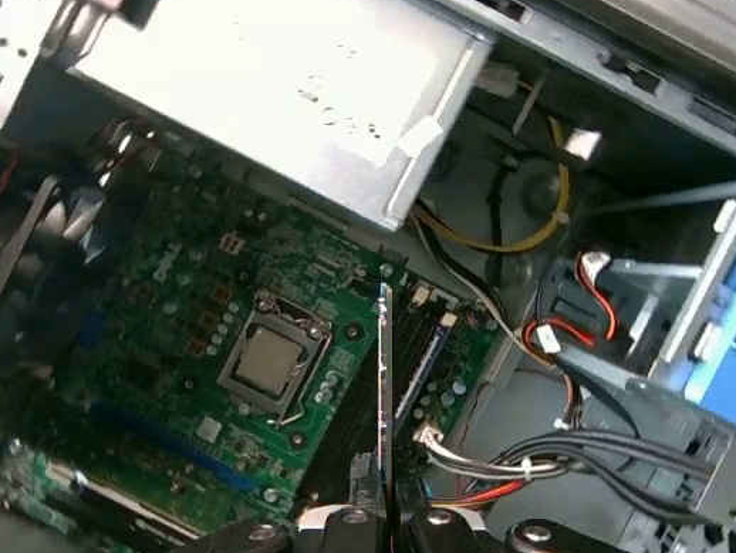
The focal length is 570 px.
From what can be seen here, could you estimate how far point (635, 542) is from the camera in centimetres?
37.3

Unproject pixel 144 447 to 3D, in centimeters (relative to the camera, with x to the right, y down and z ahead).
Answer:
(-12.9, 9.9, 32.3)

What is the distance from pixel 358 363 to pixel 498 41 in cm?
20.7

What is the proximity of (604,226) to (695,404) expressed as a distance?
0.146 metres

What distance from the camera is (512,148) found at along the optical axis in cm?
35.6

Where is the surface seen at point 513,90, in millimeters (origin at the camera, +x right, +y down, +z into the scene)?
(69, -89, 267)

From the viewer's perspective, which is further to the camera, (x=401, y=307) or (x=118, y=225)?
(x=401, y=307)

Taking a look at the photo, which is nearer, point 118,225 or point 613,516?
point 118,225

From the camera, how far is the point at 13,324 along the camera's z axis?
232 mm

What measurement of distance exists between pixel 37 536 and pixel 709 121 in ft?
1.346

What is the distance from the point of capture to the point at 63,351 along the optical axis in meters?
0.280

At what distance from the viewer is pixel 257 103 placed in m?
0.200

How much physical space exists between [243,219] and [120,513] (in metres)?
0.173

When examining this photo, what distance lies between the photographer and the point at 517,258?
1.186 feet

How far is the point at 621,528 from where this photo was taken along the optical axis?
0.381 meters

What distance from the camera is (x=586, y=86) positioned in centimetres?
20.2

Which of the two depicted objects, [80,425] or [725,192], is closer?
[725,192]
